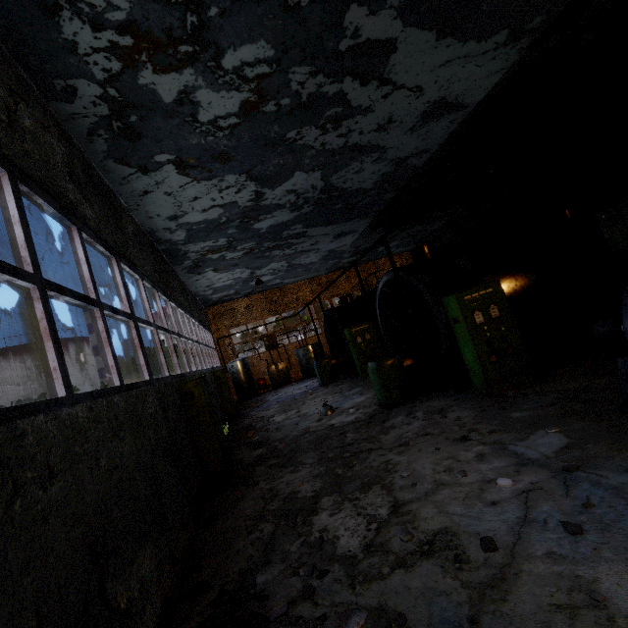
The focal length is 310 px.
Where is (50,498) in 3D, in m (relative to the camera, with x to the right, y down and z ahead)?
(-1.88, 1.32, 2.24)

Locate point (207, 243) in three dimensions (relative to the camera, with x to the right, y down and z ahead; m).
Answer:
(-3.83, -2.52, 11.30)

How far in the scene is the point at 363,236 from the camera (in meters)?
17.3

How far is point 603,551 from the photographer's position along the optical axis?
2678 millimetres

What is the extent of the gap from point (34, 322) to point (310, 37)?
5391mm

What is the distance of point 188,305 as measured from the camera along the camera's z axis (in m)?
13.5

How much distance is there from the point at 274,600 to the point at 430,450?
3.32 meters

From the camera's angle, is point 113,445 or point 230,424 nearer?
point 113,445

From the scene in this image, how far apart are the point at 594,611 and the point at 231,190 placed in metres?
9.20

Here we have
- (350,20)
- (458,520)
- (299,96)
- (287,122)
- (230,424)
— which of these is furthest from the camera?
(230,424)

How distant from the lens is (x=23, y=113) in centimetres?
366

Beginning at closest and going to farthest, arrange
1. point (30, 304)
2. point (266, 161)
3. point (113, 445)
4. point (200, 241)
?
point (30, 304) < point (113, 445) < point (266, 161) < point (200, 241)

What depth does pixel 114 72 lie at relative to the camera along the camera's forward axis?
4402 millimetres

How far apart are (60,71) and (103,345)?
3692mm

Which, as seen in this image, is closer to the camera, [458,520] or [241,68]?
[458,520]

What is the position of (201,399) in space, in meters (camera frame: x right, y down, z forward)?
(-2.56, 1.96, 7.17)

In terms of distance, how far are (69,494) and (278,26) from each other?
6075 millimetres

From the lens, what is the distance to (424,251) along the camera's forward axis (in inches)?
380

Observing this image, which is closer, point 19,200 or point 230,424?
point 19,200

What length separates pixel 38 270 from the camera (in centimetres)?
306

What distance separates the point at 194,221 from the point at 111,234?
3.96 m

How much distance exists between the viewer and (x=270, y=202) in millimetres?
9750

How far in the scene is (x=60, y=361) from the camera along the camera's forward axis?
295cm
